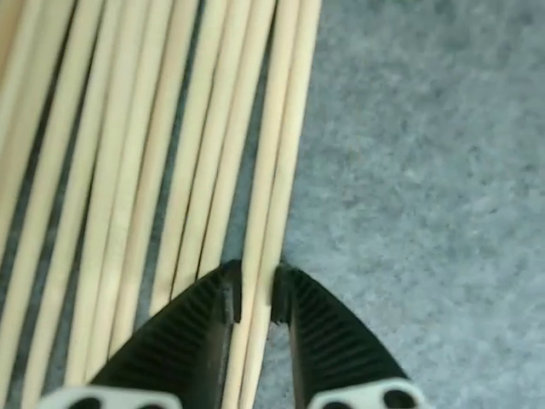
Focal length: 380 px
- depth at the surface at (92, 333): 122 mm
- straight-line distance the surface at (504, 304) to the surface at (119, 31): 154 mm
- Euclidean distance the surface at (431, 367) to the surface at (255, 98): 115 mm
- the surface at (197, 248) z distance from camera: 120 mm
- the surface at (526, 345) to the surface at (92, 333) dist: 152 mm
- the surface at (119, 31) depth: 111 mm
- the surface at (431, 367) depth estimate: 143 mm
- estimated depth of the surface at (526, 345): 141 mm
